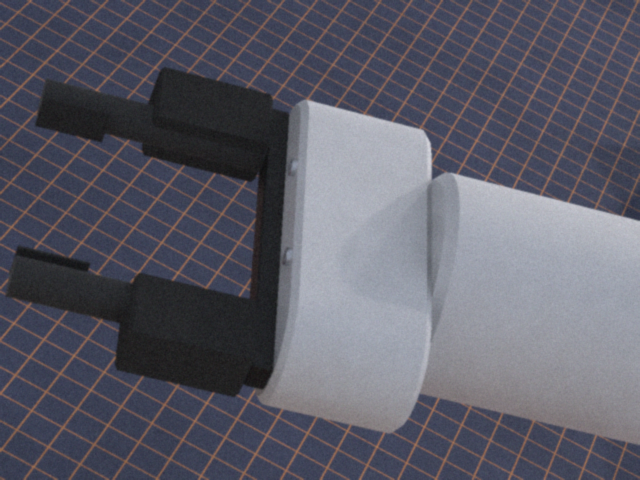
The picture puts the point at (383, 191) at a depth of 0.63 m.
The segment joining the point at (13, 475) and the point at (383, 191) has a length of 0.17 m.
In camera coordinates, the point at (155, 334) has a depth of 0.59 m.
